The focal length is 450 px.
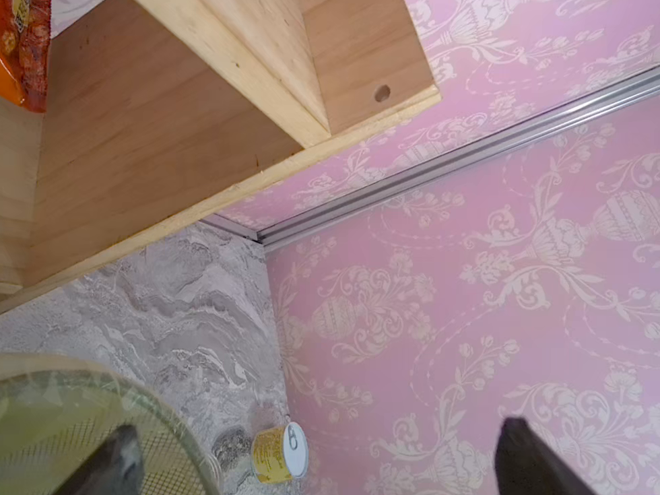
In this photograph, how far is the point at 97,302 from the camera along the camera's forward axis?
1.924 ft

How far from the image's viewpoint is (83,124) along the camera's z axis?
29.7 centimetres

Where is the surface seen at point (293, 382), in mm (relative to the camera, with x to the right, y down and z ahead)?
(-77, 252, 973)

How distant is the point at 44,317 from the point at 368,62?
1.593 feet

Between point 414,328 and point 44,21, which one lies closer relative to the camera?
point 44,21

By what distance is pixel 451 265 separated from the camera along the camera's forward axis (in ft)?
2.871

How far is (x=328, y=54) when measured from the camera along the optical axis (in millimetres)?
215

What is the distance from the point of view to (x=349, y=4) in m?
0.216

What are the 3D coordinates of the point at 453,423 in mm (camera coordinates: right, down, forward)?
(211, 276, 828)

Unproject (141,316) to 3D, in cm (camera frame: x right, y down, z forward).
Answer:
(-26.2, 8.6, 64.3)

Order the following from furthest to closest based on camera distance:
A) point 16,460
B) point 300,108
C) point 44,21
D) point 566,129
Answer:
1. point 566,129
2. point 44,21
3. point 16,460
4. point 300,108

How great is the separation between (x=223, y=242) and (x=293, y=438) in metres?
0.345

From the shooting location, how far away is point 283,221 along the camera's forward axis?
39.77 inches

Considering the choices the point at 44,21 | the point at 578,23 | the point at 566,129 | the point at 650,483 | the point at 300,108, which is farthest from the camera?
the point at 566,129

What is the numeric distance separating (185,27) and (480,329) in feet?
2.594

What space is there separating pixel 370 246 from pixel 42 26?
722 millimetres

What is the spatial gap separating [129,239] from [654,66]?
88.0cm

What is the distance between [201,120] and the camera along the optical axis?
245 mm

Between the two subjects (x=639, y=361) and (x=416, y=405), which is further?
(x=416, y=405)

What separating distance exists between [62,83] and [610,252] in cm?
80.7

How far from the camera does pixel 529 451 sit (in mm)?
88

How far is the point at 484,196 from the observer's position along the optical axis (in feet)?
2.852
